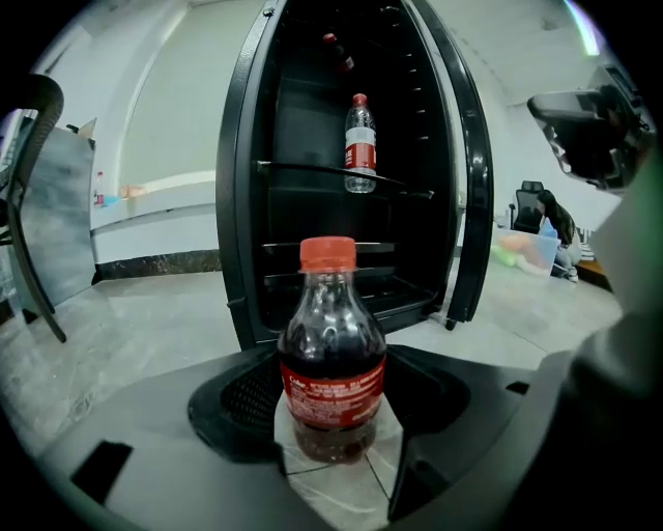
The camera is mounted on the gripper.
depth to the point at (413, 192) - 293 millimeters
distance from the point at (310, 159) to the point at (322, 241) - 478 millimeters
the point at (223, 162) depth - 118 millimeters
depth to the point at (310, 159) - 435 millimeters
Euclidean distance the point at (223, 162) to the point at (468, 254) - 379 millimeters
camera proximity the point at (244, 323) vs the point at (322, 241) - the point at (322, 241)
